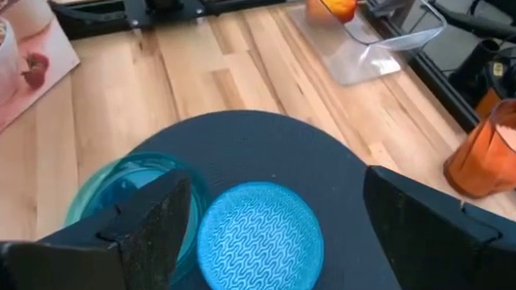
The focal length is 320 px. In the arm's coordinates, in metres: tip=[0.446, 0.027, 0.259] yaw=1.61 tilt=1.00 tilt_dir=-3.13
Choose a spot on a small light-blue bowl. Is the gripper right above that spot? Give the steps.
Small light-blue bowl: at (260, 234)
Going straight down, the gripper lands at: (251, 283)
Offset right in the picture: about 0.009 m
Offset up in the picture: about 0.043 m
Picture right, in the arm's axes = (cos(yaw), sin(yaw)) = (cos(1.61), sin(1.61)) = (-0.039, 0.999)
Picture up, in the arm's axes = (-sin(yaw), cos(yaw)) = (-0.999, -0.039)
Move = offset right * picture right + offset up * picture up = 0.009 * (-0.039, 0.999) + 0.043 * (-0.999, -0.039) = (-0.043, 0.007) m
Target = tip + move = (0.446, 0.027) + (-0.043, 0.007) = (0.403, 0.034) m
Length of the move = sqrt((-0.043)^2 + 0.007^2) = 0.044 m
Lined up (within 0.02 m)? 0.044 >= 0.02, so no
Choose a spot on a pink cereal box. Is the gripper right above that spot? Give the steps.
Pink cereal box: at (10, 56)
Going straight down, the gripper lands at: (251, 283)
Offset right in the picture: about -0.297 m
Offset up in the picture: about 0.240 m
Picture right, in the arm's axes = (cos(yaw), sin(yaw)) = (cos(1.61), sin(1.61)) = (-0.039, 0.999)
Picture up, in the arm's axes = (-sin(yaw), cos(yaw)) = (-0.999, -0.039)
Move = offset right * picture right + offset up * picture up = -0.297 * (-0.039, 0.999) + 0.240 * (-0.999, -0.039) = (-0.228, -0.306) m
Target = tip + move = (0.446, 0.027) + (-0.228, -0.306) = (0.218, -0.279) m
Length of the move = sqrt((-0.228)^2 + (-0.306)^2) = 0.382 m
Lined up (within 0.02 m)? 0.382 >= 0.02, so no
